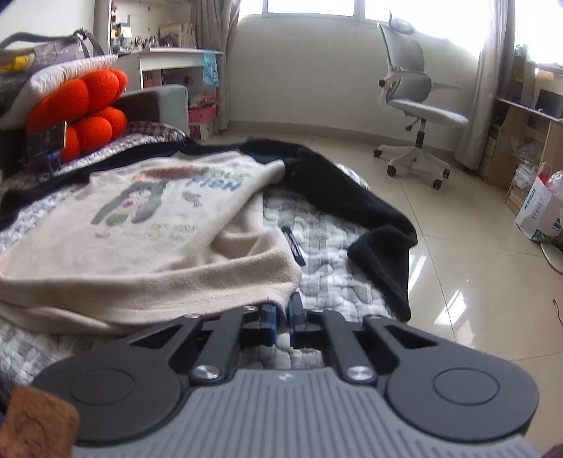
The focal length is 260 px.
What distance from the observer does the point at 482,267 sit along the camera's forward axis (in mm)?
827

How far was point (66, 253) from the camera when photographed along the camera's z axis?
21.6cm

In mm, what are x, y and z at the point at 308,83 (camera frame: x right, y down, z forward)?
(207, -1228, 1890)

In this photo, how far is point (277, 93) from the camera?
197.3 cm

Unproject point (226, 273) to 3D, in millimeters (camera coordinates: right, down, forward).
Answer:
(-34, 24, 154)

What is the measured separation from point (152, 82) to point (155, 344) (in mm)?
1956

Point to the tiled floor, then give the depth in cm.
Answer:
(475,254), 89.7 cm

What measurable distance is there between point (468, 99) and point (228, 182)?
2.295 m

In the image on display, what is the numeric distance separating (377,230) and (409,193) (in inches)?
48.52

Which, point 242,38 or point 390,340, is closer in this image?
point 390,340

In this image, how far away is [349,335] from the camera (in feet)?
0.248

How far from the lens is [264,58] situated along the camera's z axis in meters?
1.815

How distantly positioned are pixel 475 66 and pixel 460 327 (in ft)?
7.003

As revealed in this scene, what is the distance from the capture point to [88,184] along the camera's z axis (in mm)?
338

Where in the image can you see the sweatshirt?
(141, 226)

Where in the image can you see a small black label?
(294, 245)

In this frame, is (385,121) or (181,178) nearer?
(181,178)

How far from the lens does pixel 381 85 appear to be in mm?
1324

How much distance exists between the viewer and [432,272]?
0.810 m

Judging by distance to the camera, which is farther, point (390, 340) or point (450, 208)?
point (450, 208)
